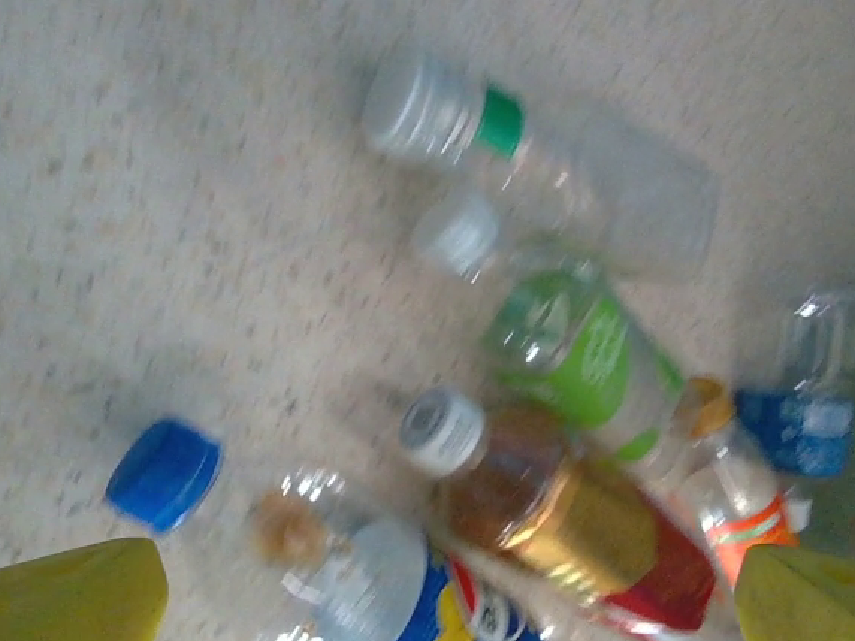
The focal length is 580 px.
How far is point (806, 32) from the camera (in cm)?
41.5
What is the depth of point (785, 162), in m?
0.41
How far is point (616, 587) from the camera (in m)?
0.24
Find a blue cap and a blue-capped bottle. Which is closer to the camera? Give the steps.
Blue cap: pixel (166, 471), depth ≈ 16.2 cm
Blue-capped bottle: pixel (337, 583), depth ≈ 19.2 cm
Comparison: 16.2 < 19.2
Closer to the camera: blue cap
